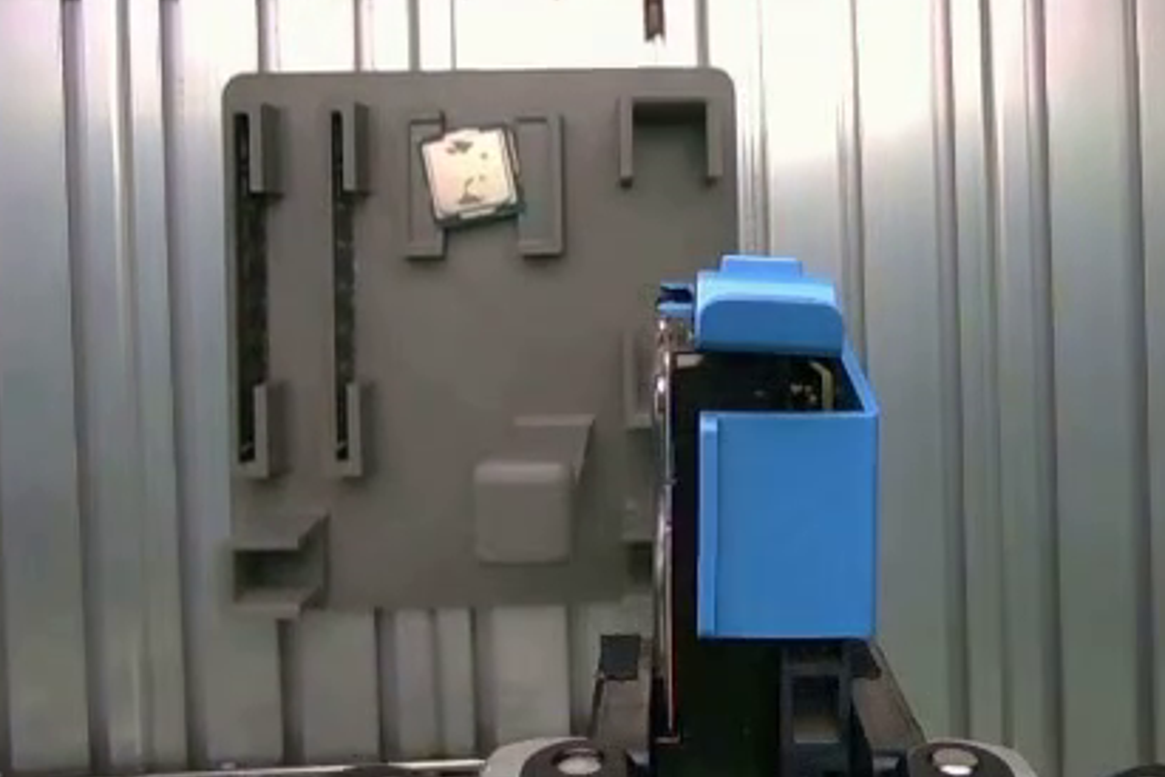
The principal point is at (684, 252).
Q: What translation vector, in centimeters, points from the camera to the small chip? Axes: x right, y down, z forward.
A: [-8.3, -3.5, 44.2]
